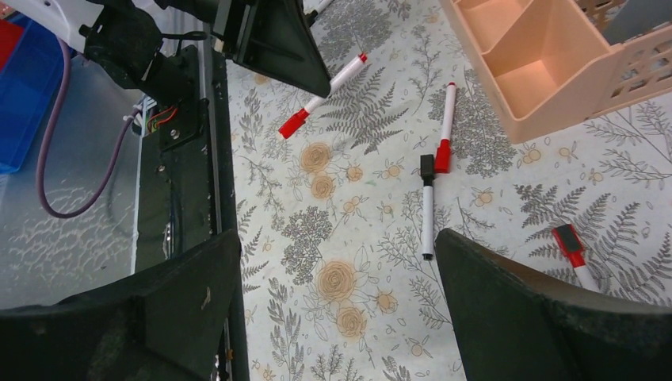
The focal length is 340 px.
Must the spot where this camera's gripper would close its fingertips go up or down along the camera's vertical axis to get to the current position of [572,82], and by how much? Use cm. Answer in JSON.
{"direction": "up", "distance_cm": 10.3}

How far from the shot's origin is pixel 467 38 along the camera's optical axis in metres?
0.35

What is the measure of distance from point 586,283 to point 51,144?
2.779 feet

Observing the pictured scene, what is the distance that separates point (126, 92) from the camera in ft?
2.02

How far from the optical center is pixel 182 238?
433mm

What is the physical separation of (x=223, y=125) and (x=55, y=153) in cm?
38.6

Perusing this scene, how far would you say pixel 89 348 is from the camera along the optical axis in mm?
60

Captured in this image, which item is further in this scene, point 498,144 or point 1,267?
point 1,267

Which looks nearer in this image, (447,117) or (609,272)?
(609,272)

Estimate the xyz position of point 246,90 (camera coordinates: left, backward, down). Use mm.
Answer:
(136, -498, -152)

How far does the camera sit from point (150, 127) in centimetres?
54.5

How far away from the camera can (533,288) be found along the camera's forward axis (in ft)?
0.27

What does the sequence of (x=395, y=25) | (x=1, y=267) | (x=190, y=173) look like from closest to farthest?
(x=395, y=25)
(x=190, y=173)
(x=1, y=267)

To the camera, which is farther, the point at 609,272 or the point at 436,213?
the point at 436,213

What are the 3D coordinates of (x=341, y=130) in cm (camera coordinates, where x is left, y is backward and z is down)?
(-0.2, -40.8, -7.6)

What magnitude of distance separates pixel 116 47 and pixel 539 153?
488 mm

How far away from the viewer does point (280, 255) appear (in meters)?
0.37

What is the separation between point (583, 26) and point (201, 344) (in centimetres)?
32.1

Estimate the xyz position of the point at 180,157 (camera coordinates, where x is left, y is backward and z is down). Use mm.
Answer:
(228, -490, -53)

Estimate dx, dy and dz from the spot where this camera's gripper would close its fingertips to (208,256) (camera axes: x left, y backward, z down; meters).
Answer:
(0.043, 0.036, 0.002)

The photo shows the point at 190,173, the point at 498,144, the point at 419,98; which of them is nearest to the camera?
the point at 498,144

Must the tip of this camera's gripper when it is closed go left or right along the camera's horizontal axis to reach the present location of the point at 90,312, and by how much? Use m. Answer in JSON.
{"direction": "left", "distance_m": 0.045}

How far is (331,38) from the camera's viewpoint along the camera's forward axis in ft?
1.55

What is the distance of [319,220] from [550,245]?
0.714 feet

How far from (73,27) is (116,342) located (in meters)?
0.47

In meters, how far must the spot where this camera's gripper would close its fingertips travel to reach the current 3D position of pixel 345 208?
0.22

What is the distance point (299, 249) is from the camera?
370mm
